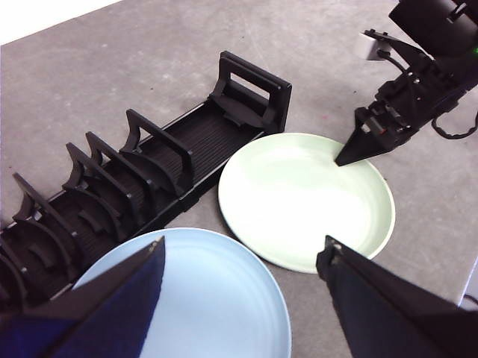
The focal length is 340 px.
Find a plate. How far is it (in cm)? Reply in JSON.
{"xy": [286, 197], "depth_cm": 40.8}
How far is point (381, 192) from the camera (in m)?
0.41
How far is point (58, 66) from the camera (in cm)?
55.8
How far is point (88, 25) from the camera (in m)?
0.64
